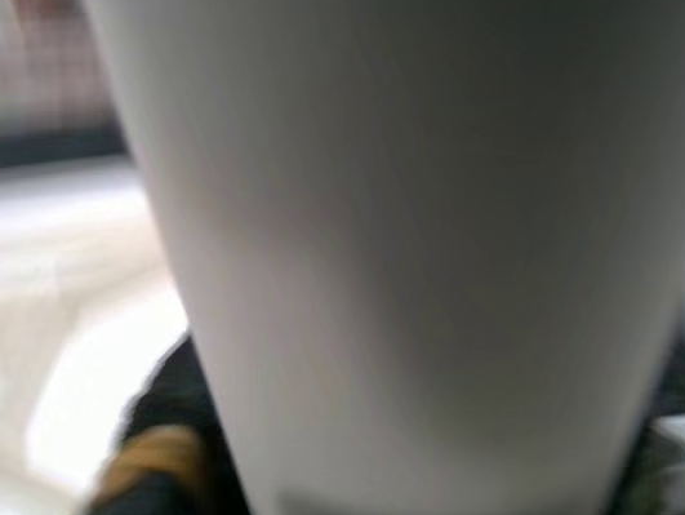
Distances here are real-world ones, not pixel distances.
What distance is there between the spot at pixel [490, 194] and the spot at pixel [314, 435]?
3.7 cm

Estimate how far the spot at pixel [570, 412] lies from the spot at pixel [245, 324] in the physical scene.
3.9 cm

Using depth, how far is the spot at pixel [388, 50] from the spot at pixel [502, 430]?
4.3 cm

